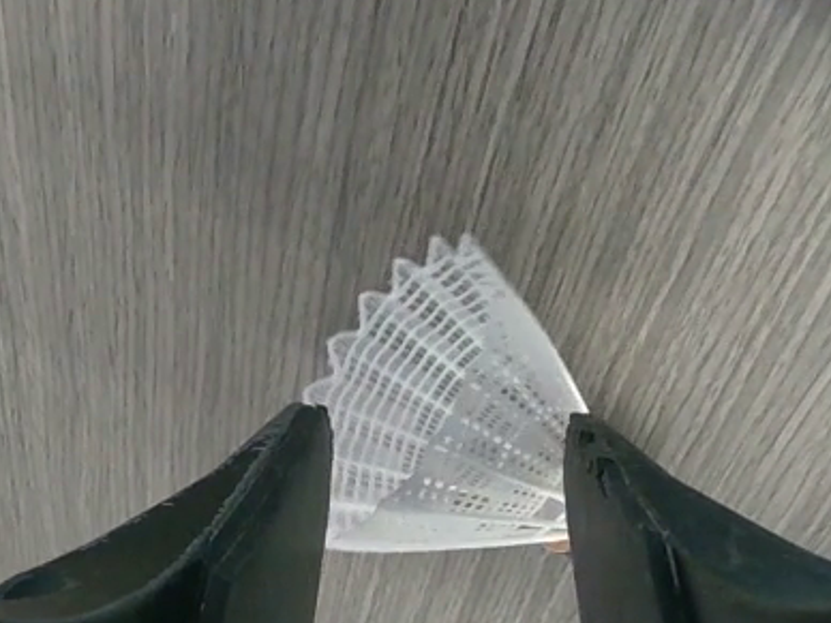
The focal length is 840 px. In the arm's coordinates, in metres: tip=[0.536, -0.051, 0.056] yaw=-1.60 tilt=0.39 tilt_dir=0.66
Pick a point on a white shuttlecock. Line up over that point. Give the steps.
White shuttlecock: at (450, 394)
Where the gripper would land: (477, 343)
Error right in the picture ≈ -0.004 m
Error up in the picture ≈ -0.010 m
Picture right, in the arm's axes = (cos(yaw), sin(yaw)) = (cos(-1.60), sin(-1.60)) = (-0.029, -1.000)
Picture up, in the arm's axes = (-sin(yaw), cos(yaw)) = (1.000, -0.029)
Move = error right × picture right + error up × picture up = -0.004 × (-0.029, -1.000) + (-0.010) × (1.000, -0.029) = (-0.010, 0.004) m
New position = tip + move = (0.536, -0.051) + (-0.010, 0.004) = (0.526, -0.047) m
Length of the move = √((-0.010)² + 0.004²) = 0.011 m
Already lined up (within 0.02 m)? 0.011 < 0.02, so yes
